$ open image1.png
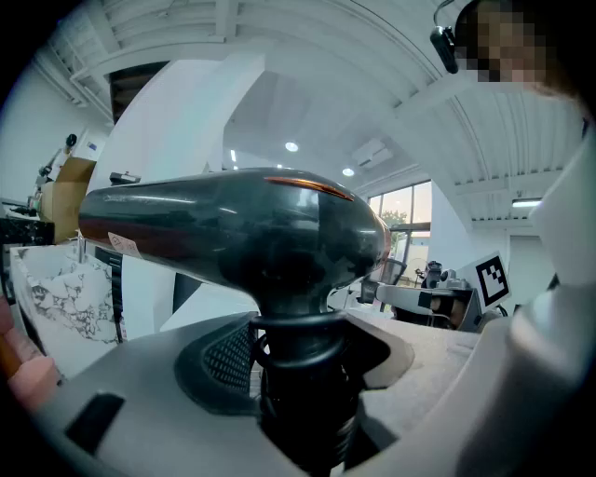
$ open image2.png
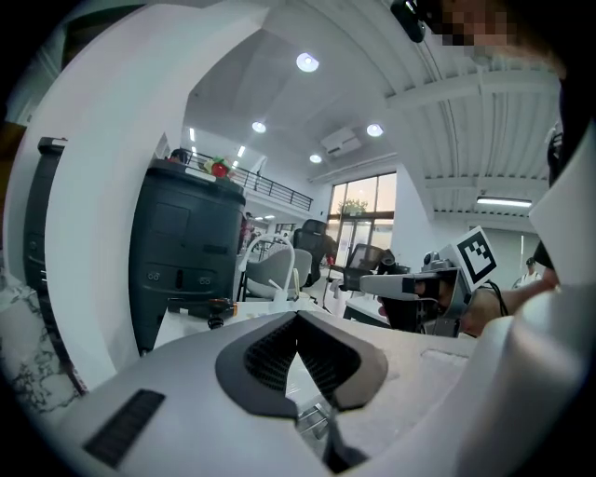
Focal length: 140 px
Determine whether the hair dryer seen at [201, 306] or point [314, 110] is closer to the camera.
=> hair dryer seen at [201, 306]
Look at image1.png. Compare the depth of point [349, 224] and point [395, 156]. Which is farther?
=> point [395, 156]
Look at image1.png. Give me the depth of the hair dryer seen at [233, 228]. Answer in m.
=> 0.07
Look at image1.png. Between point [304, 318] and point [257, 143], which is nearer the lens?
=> point [304, 318]
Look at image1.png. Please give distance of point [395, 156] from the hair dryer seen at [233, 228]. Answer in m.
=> 6.43
